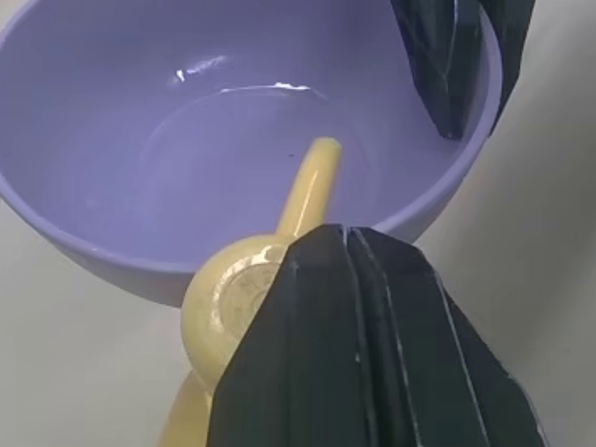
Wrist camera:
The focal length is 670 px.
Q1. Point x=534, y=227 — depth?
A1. 340 millimetres

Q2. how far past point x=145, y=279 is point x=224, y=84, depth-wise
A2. 85 millimetres

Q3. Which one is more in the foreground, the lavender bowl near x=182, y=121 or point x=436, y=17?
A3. Point x=436, y=17

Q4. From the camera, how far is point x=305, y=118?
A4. 218 millimetres

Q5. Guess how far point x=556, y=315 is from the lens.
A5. 316 millimetres

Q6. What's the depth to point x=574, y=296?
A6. 319 millimetres

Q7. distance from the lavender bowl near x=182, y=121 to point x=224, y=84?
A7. 20 millimetres

